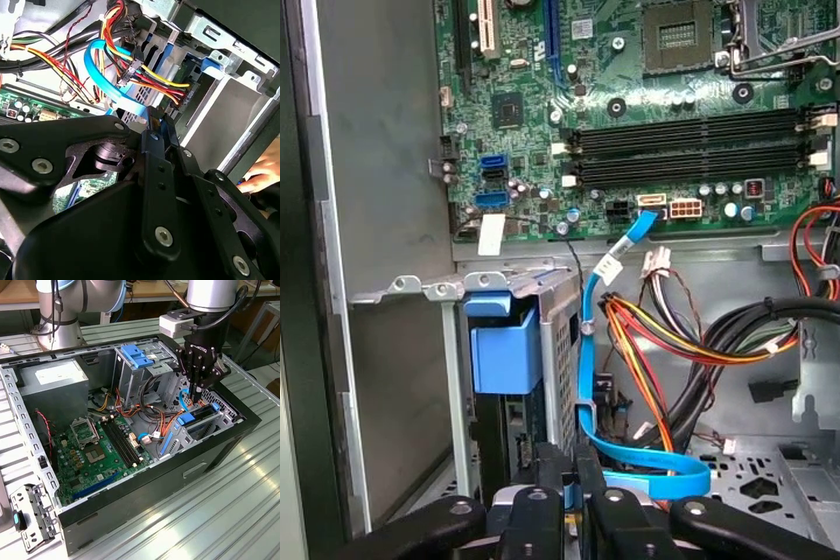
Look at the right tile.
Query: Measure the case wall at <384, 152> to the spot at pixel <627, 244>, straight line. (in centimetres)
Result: 14 cm
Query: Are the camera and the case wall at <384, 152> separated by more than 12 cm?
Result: yes
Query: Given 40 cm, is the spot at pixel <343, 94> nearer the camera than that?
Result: yes
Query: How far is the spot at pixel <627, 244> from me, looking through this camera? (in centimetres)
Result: 25 cm
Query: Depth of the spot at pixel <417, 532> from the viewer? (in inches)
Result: 4 in
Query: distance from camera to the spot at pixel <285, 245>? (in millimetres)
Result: 172 mm
